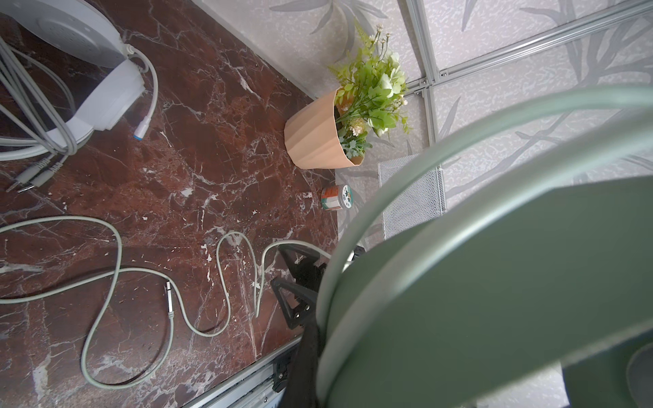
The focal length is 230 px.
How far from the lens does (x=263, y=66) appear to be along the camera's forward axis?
2.044 feet

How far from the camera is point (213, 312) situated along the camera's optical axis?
0.438 m

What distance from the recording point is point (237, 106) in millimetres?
534

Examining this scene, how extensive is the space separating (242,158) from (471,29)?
687mm

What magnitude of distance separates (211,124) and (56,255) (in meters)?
0.301

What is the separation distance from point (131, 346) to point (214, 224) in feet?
0.684

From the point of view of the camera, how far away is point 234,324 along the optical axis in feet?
1.553

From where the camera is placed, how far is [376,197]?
0.077 m

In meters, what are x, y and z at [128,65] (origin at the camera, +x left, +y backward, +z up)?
(0.238, -0.276, 0.156)

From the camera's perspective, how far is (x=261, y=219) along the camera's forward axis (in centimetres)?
56.2

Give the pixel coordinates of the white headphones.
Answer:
(116,97)

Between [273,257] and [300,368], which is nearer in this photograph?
[300,368]

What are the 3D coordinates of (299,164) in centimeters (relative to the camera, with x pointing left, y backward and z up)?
(7.7, -67.7, 10.7)

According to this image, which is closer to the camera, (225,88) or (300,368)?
(300,368)

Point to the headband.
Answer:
(495, 283)

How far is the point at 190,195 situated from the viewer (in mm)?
423

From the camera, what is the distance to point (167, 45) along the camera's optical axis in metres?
0.417

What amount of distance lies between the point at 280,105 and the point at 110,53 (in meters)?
0.415

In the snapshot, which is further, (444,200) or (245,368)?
(444,200)
